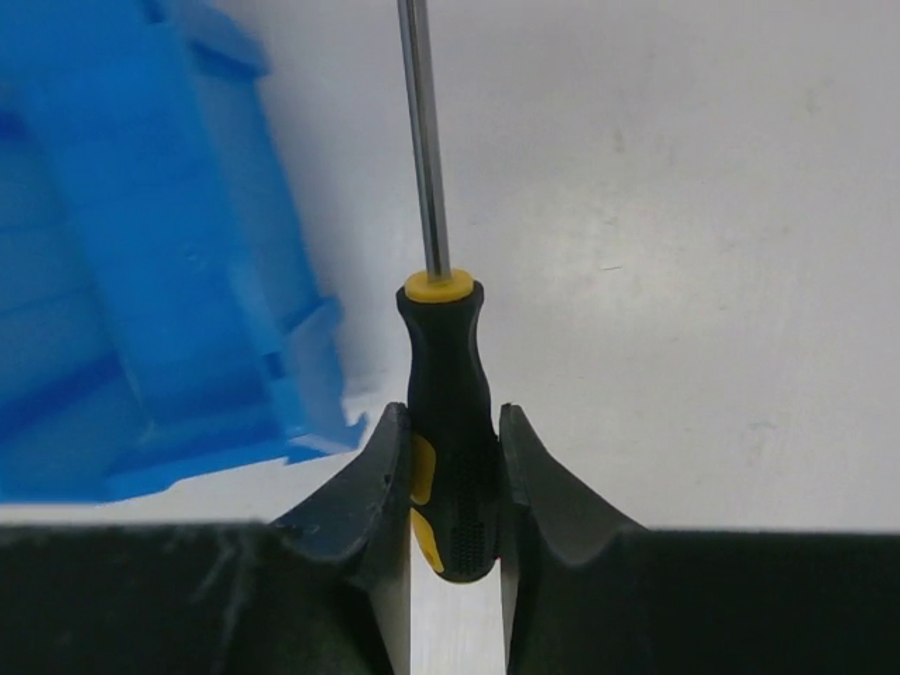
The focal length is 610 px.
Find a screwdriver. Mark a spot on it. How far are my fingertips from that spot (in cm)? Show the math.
Where the fingertips would meet: pixel (461, 416), depth ≈ 14.9 cm
Screwdriver: pixel (454, 443), depth ≈ 13.4 cm
Ahead = object depth - fingertip depth = 13.4 - 14.9 = -1.5 cm
Right of the fingertips ≈ -0.1 cm
Down from the fingertips ≈ 0.4 cm
Distance = √(ahead² + right² + down²) = √((-1.5)² + (-0.1)² + 0.4²) = 1.6 cm
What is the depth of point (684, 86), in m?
0.314
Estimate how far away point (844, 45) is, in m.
0.308
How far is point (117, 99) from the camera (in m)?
0.322
